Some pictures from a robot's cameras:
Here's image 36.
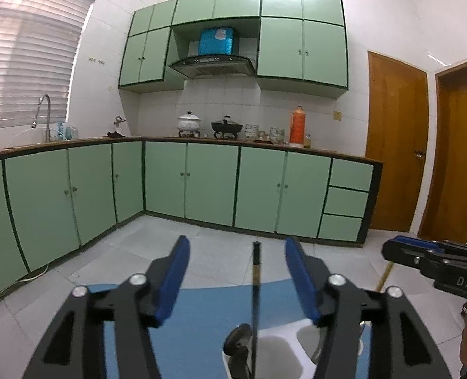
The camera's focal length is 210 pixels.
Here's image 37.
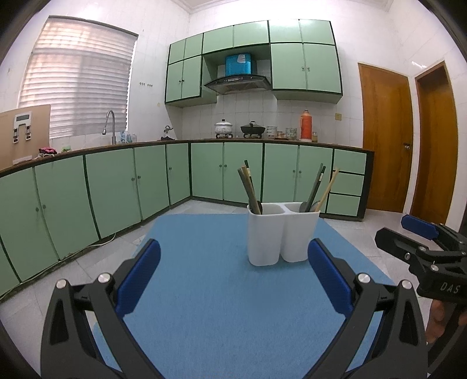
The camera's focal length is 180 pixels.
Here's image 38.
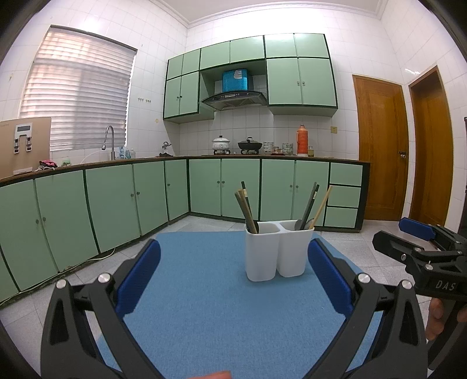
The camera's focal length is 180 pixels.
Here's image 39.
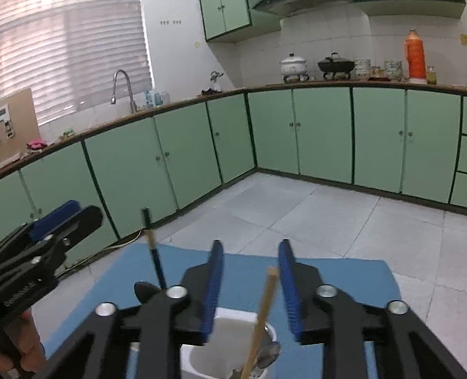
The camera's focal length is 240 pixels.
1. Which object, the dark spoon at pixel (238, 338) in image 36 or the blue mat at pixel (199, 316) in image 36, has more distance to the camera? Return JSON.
{"answer": "blue mat"}
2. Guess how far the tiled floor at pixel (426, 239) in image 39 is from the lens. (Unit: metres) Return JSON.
{"answer_m": 0.98}
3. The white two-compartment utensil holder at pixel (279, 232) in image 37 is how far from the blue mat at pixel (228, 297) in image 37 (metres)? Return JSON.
{"answer_m": 0.16}
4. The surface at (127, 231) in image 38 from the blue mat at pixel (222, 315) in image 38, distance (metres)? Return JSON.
{"answer_m": 1.48}
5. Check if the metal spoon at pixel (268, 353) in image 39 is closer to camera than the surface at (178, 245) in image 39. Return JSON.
{"answer": true}
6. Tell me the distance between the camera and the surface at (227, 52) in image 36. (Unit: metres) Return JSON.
{"answer_m": 1.74}
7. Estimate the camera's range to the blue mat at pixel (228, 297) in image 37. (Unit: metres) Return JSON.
{"answer_m": 0.28}
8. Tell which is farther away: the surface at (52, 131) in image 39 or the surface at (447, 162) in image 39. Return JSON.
{"answer": "surface at (52, 131) in image 39"}
